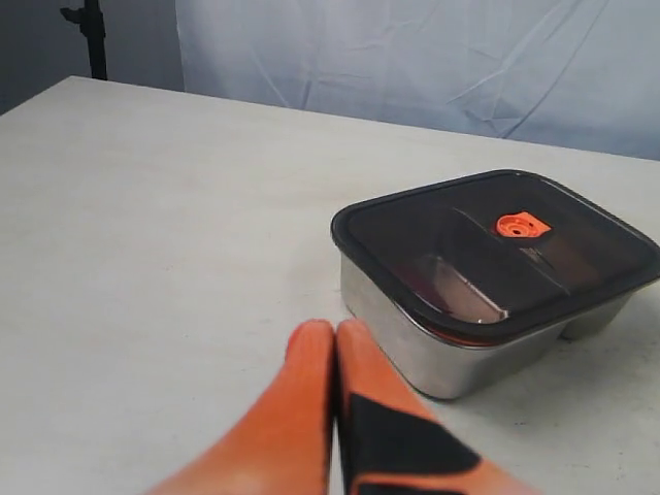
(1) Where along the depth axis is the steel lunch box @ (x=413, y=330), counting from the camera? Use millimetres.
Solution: 289 millimetres
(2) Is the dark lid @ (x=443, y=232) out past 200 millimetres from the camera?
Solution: yes
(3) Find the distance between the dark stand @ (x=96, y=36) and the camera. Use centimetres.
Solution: 70.9 centimetres
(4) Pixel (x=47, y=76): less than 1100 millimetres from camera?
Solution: yes
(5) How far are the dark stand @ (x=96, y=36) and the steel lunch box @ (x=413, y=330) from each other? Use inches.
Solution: 25.3 inches
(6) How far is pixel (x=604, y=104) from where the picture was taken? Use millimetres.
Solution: 680 millimetres
